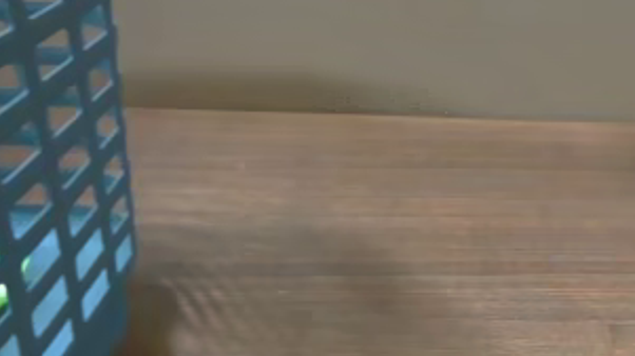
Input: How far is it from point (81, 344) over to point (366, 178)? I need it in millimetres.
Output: Somewhere around 269 mm.
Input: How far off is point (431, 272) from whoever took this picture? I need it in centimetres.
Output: Around 41.4 cm.
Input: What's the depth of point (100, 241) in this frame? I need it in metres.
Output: Looks like 0.317 m.
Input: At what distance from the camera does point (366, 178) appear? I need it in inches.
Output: It's 20.8 in away.
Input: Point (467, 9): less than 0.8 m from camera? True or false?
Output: True
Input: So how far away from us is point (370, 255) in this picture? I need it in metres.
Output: About 0.435 m from the camera.
